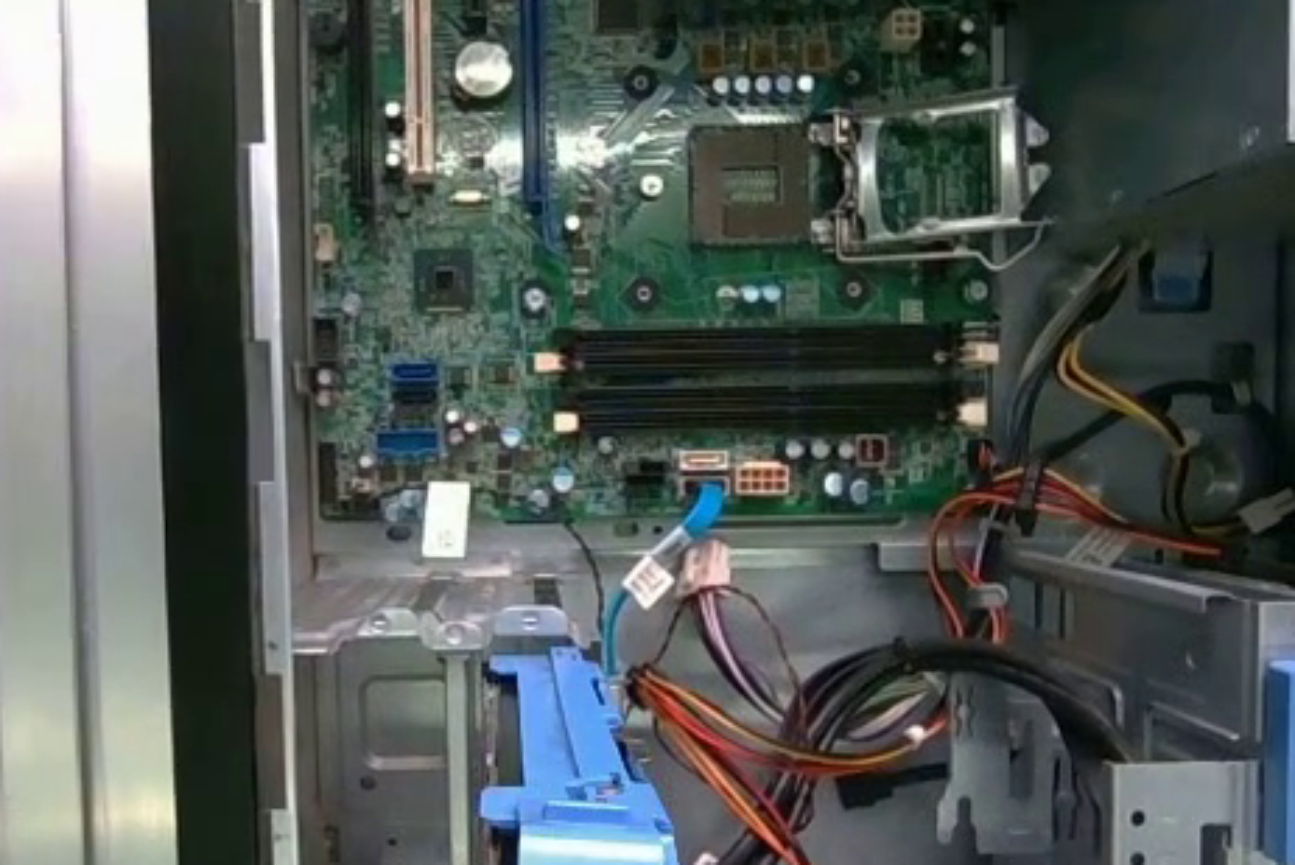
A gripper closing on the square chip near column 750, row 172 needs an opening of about 40 mm.
